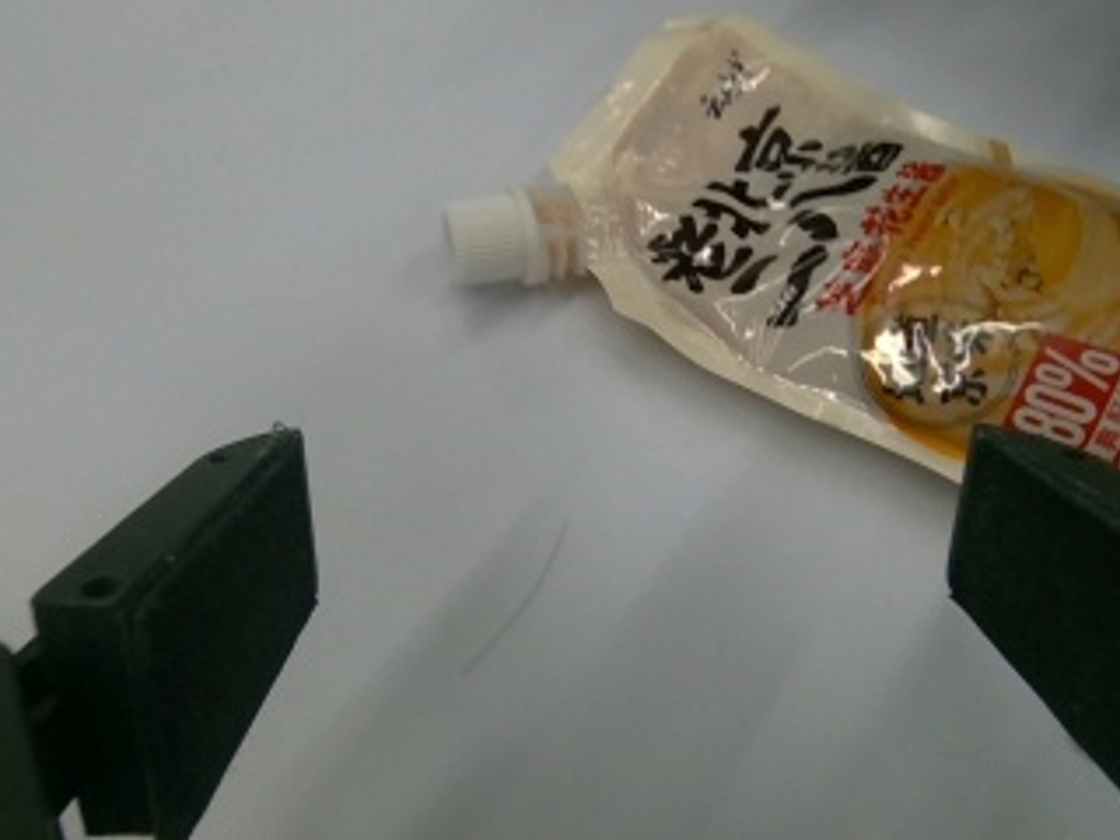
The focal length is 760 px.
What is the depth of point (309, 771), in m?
0.12
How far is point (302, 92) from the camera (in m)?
0.21
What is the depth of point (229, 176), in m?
0.20
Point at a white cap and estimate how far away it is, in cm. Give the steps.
Position in the image: (495, 232)
Edges: (487, 196), (503, 282)
Size in the image = sqrt((503 - 487)^2 + (282 - 196)^2) = 87 px
True size: about 1.8 cm
Distance = focal length * true size / size in the image = 760 * 1.8 / 87 = 15.7 cm
